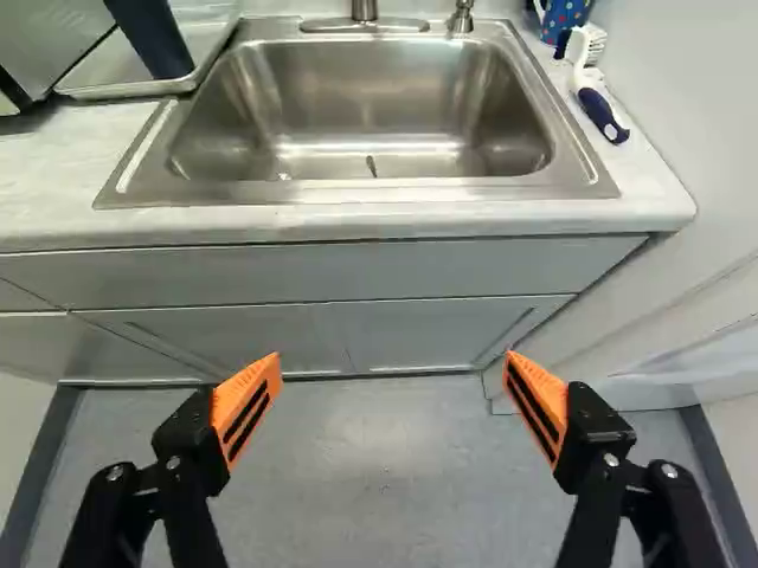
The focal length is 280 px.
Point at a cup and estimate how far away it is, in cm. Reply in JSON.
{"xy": [151, 37], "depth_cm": 39.3}
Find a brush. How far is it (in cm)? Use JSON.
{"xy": [599, 99], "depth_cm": 39.5}
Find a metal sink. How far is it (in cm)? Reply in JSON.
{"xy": [379, 107], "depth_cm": 63.5}
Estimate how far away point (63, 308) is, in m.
0.460
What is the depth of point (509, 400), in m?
0.891
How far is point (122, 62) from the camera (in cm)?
49.7
